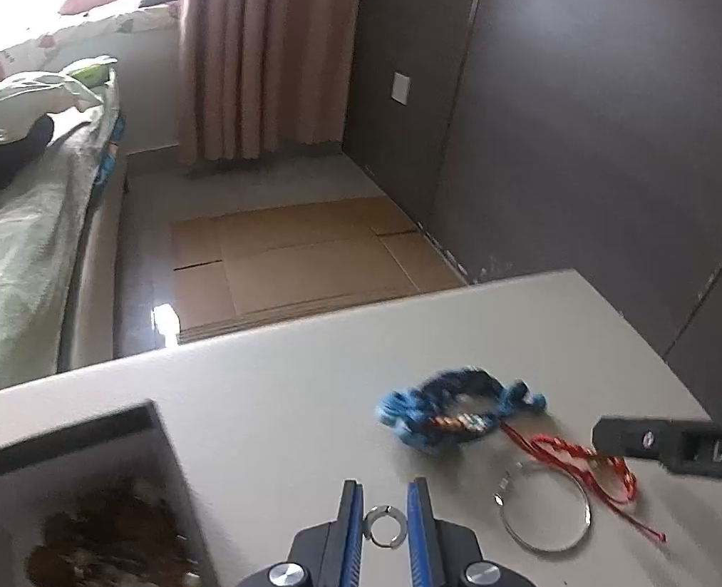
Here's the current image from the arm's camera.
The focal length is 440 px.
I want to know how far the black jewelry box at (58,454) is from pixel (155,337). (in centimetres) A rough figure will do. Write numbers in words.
eighty-one centimetres
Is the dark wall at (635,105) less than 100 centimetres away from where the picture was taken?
yes
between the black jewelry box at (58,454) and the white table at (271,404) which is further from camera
the white table
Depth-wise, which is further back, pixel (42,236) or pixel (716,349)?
pixel (716,349)
